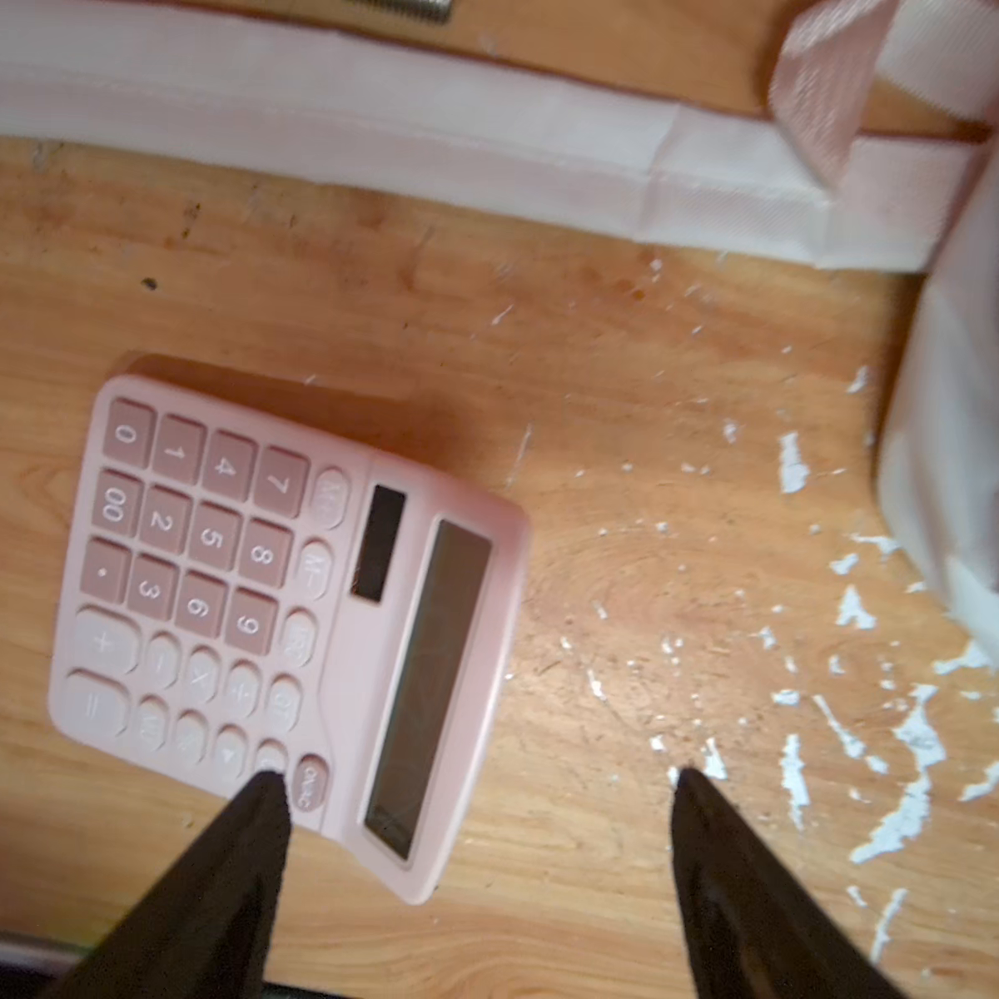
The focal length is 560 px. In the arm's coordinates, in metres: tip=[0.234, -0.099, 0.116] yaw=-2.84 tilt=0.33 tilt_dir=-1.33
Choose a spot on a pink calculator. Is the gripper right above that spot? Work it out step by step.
Pink calculator: pixel (285, 606)
Spot straight below the gripper: (463, 639)
Gap right in the image ≈ -0.054 m
Gap up in the image ≈ 0.003 m
Image right, in the arm's axes = (cos(yaw), sin(yaw)) = (cos(-2.84), sin(-2.84)) = (-0.955, -0.297)
Image up, in the arm's axes = (-sin(yaw), cos(yaw)) = (0.297, -0.955)
Move = gap right * image right + gap up * image up = -0.054 * (-0.955, -0.297) + 0.003 * (0.297, -0.955) = (0.052, 0.013) m
New position = tip + move = (0.234, -0.099) + (0.052, 0.013) = (0.286, -0.086) m
Length of the move = sqrt(0.052^2 + 0.013^2) = 0.054 m
Lined up (within 0.02 m)? 0.054 >= 0.02, so no
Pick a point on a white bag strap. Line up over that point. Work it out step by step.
White bag strap: pixel (268, 113)
Spot straight below the gripper: (463, 639)
Gap right in the image ≈ -0.059 m
Gap up in the image ≈ 0.146 m
Image right, in the arm's axes = (cos(yaw), sin(yaw)) = (cos(-2.84), sin(-2.84)) = (-0.955, -0.297)
Image up, in the arm's axes = (-sin(yaw), cos(yaw)) = (0.297, -0.955)
Move = gap right * image right + gap up * image up = -0.059 * (-0.955, -0.297) + 0.146 * (0.297, -0.955) = (0.100, -0.122) m
New position = tip + move = (0.234, -0.099) + (0.100, -0.122) = (0.334, -0.221) m
Length of the move = sqrt(0.100^2 + (-0.122)^2) = 0.158 m
Lined up to begin with (within 0.02 m)? 0.158 >= 0.02, so no
